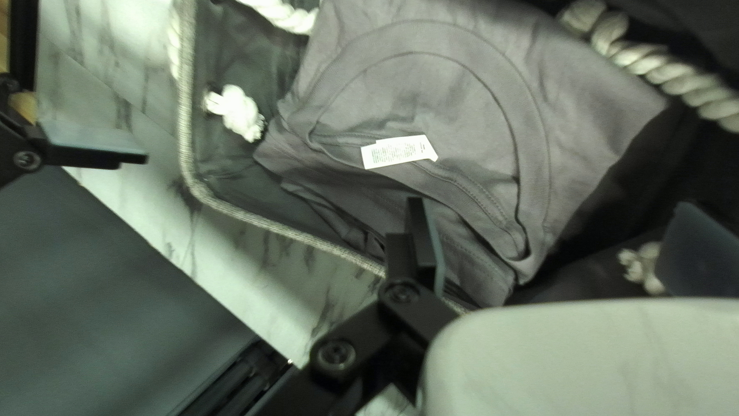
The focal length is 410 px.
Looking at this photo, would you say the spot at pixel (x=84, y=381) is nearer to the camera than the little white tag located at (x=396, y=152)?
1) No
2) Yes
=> 1)
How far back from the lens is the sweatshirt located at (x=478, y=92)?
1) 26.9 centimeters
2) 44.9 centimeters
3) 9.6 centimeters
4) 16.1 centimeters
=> 1)
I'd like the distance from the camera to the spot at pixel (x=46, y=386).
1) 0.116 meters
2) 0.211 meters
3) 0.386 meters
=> 3)
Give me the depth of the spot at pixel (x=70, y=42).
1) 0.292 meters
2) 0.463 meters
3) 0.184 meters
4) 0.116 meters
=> 2)
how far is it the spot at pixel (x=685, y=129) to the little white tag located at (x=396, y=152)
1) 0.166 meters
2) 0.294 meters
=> 1)
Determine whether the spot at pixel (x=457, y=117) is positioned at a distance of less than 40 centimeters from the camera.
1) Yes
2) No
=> 1)
